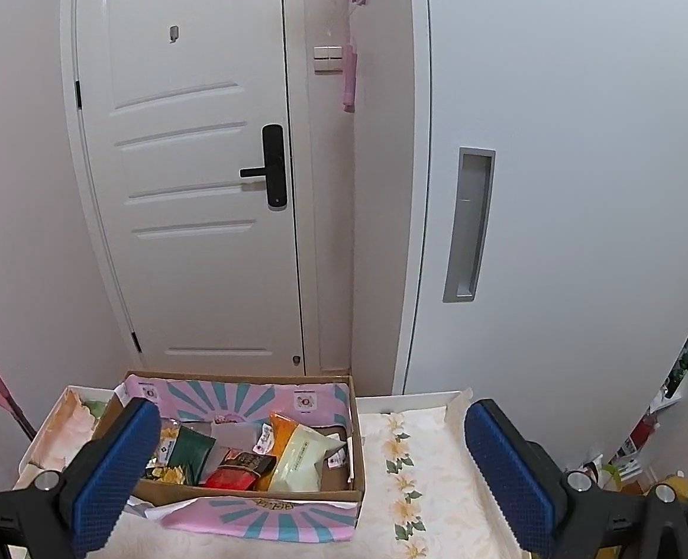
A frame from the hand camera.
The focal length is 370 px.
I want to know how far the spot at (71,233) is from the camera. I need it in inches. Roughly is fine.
40in

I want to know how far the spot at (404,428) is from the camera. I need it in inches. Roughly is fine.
19in

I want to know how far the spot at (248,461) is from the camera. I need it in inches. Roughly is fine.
14in

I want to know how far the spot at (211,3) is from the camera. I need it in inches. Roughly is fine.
33in

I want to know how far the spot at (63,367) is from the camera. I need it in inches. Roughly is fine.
37in

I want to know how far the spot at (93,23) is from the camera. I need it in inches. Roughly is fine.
31in

